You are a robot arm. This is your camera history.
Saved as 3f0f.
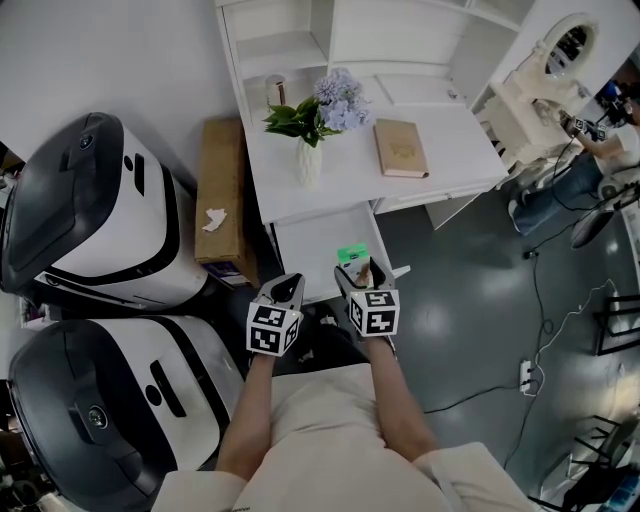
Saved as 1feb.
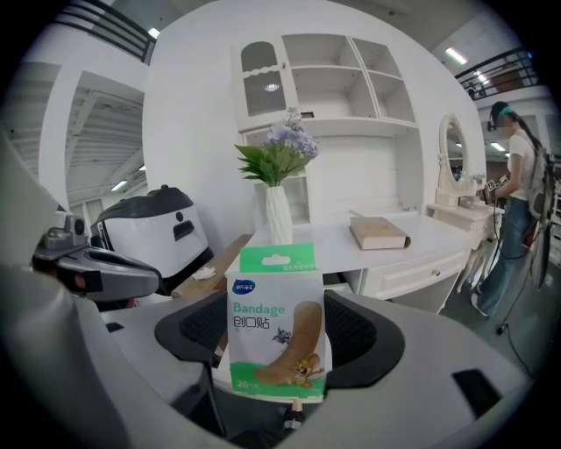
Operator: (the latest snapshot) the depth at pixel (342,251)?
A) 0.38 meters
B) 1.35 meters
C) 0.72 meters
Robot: A
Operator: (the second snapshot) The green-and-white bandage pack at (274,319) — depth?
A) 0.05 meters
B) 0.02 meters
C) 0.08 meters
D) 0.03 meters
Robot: C
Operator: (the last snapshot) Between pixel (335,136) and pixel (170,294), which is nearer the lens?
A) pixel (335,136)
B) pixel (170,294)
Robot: B
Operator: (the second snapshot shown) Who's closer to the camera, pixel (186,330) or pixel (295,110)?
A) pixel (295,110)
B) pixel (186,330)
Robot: B
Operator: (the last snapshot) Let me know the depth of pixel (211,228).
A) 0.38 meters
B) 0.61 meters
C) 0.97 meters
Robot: C
